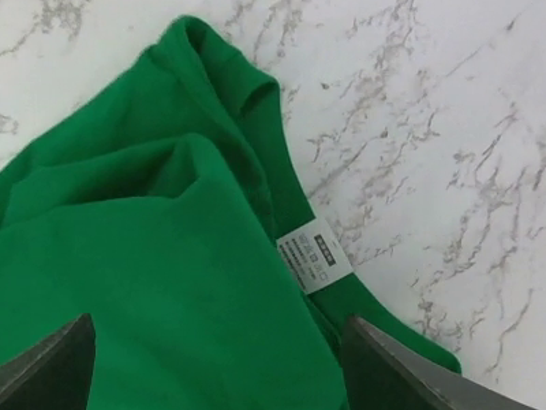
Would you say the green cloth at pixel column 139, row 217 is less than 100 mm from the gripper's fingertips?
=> yes
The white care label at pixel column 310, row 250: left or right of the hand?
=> right
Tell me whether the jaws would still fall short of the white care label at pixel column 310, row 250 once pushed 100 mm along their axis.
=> no
